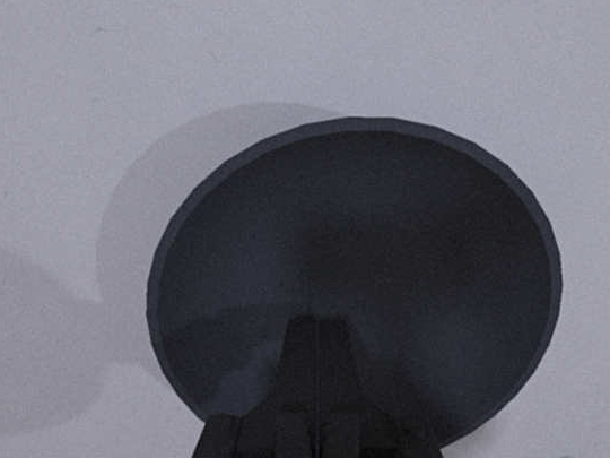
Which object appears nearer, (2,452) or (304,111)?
(304,111)

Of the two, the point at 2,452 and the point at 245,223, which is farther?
the point at 2,452

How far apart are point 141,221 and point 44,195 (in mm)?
29

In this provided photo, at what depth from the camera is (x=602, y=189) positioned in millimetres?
116

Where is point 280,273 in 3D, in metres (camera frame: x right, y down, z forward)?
(-0.008, 0.014, 0.121)

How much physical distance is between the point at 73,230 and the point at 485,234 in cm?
12.5

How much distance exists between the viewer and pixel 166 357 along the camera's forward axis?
110 millimetres

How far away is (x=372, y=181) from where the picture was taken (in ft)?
0.352

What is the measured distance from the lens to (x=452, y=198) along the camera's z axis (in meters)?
0.106

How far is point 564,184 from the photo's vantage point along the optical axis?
11.6 centimetres

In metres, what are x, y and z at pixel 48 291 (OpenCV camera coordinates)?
(-0.086, 0.021, 0.128)

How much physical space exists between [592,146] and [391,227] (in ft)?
0.207

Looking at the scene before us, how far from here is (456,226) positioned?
0.368 feet

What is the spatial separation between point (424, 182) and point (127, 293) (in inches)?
4.00

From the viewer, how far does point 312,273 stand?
0.121 metres

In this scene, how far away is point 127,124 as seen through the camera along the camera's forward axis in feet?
0.355

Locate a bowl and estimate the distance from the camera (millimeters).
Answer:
[366,257], 120 millimeters
